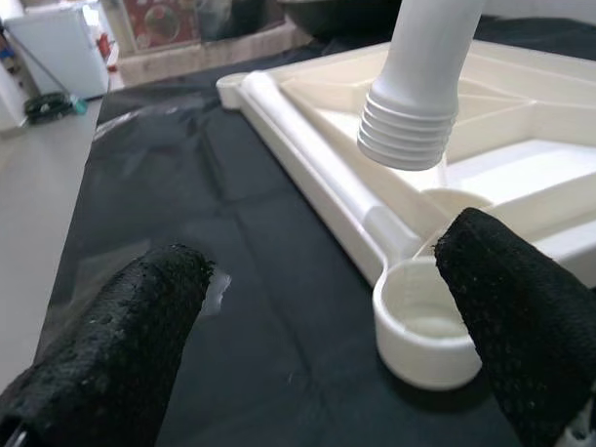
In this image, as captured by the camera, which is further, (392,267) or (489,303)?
(392,267)

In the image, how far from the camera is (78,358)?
5.8 cm

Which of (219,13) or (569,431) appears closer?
(569,431)

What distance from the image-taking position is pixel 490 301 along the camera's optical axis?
0.079 metres

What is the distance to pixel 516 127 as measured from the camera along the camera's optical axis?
358 mm

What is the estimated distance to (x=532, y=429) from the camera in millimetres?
68

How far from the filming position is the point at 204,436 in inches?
7.26

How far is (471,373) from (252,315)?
0.408 ft

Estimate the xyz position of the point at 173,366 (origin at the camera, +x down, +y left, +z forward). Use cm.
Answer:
(2.9, 2.5, 8.0)

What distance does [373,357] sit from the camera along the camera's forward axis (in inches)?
8.22

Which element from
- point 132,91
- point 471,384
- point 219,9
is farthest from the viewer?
point 219,9

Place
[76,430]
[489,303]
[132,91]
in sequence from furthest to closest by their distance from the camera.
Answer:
[132,91], [489,303], [76,430]

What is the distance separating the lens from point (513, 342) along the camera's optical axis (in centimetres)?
7.1

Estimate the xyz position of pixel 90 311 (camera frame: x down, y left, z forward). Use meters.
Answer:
(0.015, 0.034, 0.066)

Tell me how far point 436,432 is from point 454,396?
20 millimetres

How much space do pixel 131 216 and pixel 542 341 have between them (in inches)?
14.01

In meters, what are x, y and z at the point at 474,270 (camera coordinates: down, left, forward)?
(0.010, -0.038, 0.086)

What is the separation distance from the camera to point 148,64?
1.062 meters

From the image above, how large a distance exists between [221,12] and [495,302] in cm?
116.7

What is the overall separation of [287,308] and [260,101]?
0.985 ft

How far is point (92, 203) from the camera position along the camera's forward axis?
0.398m

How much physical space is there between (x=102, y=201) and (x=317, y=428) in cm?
31.6
